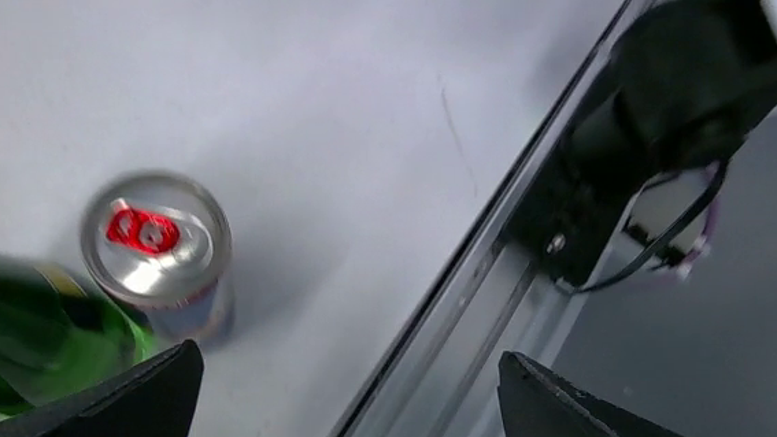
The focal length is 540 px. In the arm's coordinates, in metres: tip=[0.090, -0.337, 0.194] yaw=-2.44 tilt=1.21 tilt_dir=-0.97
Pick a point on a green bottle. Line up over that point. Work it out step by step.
Green bottle: pixel (29, 334)
Going straight down, the gripper lands at: (283, 418)
Gap right in the picture ≈ -0.103 m
Gap up in the picture ≈ 0.015 m
Picture right, in the arm's axes = (cos(yaw), sin(yaw)) = (cos(-2.44), sin(-2.44)) = (-0.764, -0.645)
Picture up, in the arm's axes = (-sin(yaw), cos(yaw)) = (0.645, -0.764)
Move = gap right * picture right + gap up * picture up = -0.103 * (-0.764, -0.645) + 0.015 * (0.645, -0.764) = (0.088, 0.055) m
New position = tip + move = (0.090, -0.337) + (0.088, 0.055) = (0.178, -0.282) m
Distance to move = sqrt(0.088^2 + 0.055^2) = 0.104 m
Already lined up (within 0.02 m)? 0.104 >= 0.02, so no
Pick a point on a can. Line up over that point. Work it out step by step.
Can: pixel (154, 234)
Going straight down, the gripper lands at: (283, 418)
Gap right in the picture ≈ -0.063 m
Gap up in the picture ≈ 0.052 m
Picture right, in the arm's axes = (cos(yaw), sin(yaw)) = (cos(-2.44), sin(-2.44)) = (-0.764, -0.645)
Picture up, in the arm's axes = (-sin(yaw), cos(yaw)) = (0.645, -0.764)
Move = gap right * picture right + gap up * picture up = -0.063 * (-0.764, -0.645) + 0.052 * (0.645, -0.764) = (0.082, 0.001) m
New position = tip + move = (0.090, -0.337) + (0.082, 0.001) = (0.172, -0.336) m
Distance to move = sqrt(0.082^2 + 0.001^2) = 0.082 m
Already lined up (within 0.02 m)? 0.082 >= 0.02, so no
